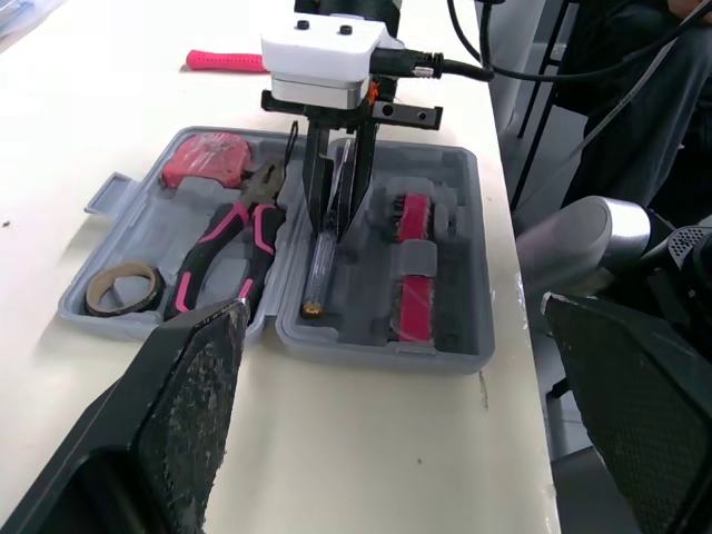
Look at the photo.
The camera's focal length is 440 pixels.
camera proximity the tool case located at (378, 353) vs point (565, 317):
point (565, 317)
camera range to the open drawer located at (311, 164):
no open drawer in view
